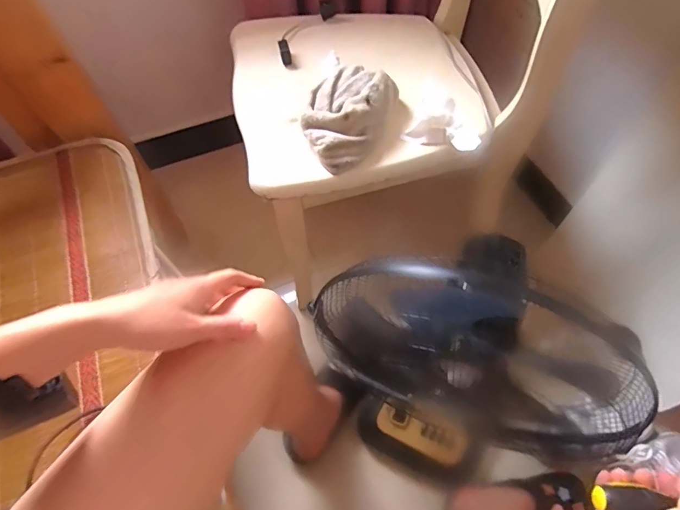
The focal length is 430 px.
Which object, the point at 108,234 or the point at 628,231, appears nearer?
the point at 108,234

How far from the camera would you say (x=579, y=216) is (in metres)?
0.86

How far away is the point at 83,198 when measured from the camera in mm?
758

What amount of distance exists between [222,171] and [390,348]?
2.301 feet

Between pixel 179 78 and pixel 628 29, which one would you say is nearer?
pixel 628 29

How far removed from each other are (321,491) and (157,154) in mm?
988

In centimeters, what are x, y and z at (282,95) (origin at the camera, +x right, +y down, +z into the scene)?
(-9.6, -27.0, 76.3)

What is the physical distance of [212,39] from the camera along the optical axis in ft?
3.83

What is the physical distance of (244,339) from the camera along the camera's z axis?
1.339ft

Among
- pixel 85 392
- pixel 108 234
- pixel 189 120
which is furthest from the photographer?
pixel 189 120

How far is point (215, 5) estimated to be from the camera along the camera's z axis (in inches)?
44.49

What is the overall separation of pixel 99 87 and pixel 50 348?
0.99 m

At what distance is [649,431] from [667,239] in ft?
1.21

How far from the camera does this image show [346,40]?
81.5cm

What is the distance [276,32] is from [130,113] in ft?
1.82

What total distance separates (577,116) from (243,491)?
38.98 inches

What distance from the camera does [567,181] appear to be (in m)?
0.99

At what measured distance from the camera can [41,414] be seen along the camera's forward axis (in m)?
0.36

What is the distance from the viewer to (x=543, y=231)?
36.11 inches

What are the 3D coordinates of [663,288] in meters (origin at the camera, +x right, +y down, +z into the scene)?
(0.545, 0.057, 0.702)

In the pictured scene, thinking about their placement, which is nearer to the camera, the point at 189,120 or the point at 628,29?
the point at 628,29

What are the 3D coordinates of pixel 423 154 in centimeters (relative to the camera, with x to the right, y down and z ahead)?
(13.1, -15.6, 67.9)

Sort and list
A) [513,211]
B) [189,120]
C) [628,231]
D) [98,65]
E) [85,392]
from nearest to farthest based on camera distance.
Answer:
1. [85,392]
2. [628,231]
3. [513,211]
4. [98,65]
5. [189,120]
